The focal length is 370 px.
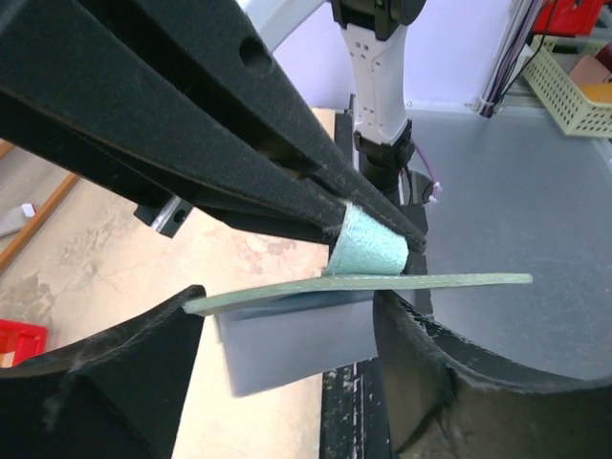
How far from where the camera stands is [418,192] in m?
0.662

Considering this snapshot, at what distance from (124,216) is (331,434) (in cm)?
46.3

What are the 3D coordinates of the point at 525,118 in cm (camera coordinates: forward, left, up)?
(82.8, -48.2, 25.8)

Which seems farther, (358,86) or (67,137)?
(358,86)

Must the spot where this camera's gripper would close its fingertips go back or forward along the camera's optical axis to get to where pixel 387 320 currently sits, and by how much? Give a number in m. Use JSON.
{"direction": "back", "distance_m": 0.034}

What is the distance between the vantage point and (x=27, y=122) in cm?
8.2

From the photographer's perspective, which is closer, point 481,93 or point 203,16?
point 203,16

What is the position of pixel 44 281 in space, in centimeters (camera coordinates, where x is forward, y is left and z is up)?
(54.0, 39.1, -7.2)

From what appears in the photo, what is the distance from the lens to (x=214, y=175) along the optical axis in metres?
0.091

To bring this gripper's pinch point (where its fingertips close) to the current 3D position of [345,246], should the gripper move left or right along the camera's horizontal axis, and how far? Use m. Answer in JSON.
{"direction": "right", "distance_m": 0.018}

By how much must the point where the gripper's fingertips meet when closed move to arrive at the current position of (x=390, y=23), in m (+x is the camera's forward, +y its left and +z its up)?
(0.204, -0.084, 0.224)

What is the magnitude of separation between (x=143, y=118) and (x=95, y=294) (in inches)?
21.21

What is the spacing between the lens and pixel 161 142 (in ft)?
0.273

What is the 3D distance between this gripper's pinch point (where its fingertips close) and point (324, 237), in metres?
0.031

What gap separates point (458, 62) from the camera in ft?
2.586

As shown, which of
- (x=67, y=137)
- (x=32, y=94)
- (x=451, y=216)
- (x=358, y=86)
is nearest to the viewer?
(x=32, y=94)

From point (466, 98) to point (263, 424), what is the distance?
31.12 inches

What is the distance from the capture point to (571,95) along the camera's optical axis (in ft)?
2.494

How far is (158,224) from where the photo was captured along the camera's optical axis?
0.140 m

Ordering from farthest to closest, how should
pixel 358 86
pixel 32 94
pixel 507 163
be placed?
pixel 507 163 → pixel 358 86 → pixel 32 94

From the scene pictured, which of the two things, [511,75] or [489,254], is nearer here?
[489,254]

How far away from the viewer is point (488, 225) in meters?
0.624

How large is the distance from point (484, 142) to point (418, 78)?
206 mm

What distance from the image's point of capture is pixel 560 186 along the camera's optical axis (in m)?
0.689

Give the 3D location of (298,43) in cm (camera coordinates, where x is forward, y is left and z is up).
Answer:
(77.8, 2.5, 39.8)

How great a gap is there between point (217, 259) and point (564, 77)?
0.801 metres
